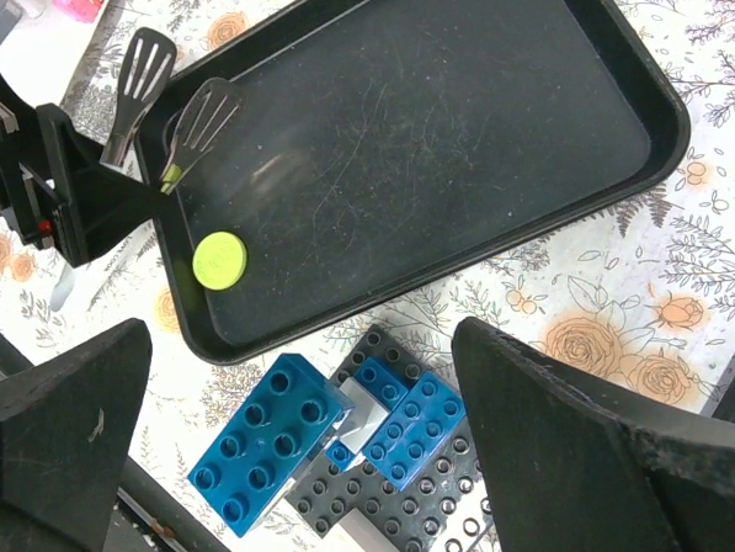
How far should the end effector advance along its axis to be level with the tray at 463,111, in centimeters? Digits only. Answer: 23
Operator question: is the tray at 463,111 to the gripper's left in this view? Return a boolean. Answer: False
